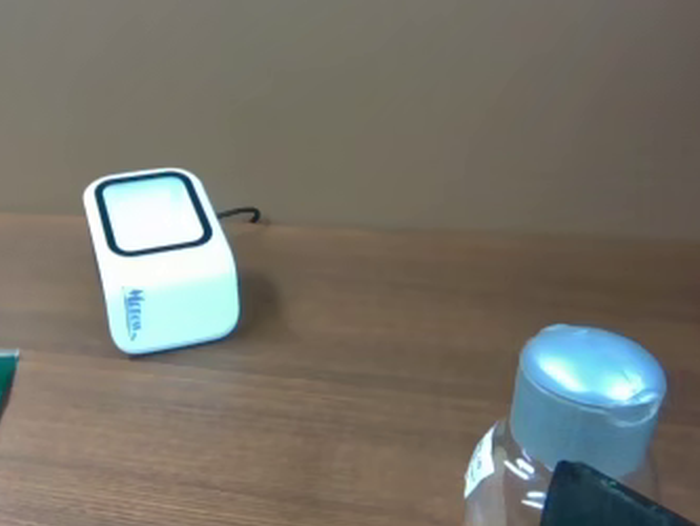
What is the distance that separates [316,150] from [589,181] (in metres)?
0.229

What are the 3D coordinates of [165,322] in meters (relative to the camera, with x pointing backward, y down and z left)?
(-0.434, 0.039, 0.121)

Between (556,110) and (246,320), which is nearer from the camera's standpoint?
(246,320)

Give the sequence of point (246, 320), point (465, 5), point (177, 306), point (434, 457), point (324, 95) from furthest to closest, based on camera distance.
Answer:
point (324, 95)
point (465, 5)
point (246, 320)
point (177, 306)
point (434, 457)

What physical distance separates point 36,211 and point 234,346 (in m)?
0.326

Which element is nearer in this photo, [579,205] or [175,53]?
[175,53]

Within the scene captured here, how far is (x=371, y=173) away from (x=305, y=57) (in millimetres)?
117

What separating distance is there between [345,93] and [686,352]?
12.24 inches

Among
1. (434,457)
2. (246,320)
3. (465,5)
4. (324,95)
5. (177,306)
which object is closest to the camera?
(434,457)

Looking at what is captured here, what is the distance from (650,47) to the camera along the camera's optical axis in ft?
1.851

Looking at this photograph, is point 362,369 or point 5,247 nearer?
point 362,369

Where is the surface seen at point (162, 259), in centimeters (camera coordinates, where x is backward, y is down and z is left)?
(-42.7, -0.2, 12.1)

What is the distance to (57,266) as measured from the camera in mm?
540

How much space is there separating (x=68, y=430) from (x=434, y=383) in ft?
0.709

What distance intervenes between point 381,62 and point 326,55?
45mm

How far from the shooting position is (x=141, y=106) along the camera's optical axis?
0.595m

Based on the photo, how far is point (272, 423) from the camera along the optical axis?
385mm

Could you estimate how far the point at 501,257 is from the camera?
58.4cm

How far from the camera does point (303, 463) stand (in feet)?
1.176

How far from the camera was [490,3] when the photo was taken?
0.551 m

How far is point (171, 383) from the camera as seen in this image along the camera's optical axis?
16.10 inches

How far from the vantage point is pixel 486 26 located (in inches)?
22.01

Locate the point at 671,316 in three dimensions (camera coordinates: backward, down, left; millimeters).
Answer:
(-514, 36, -213)
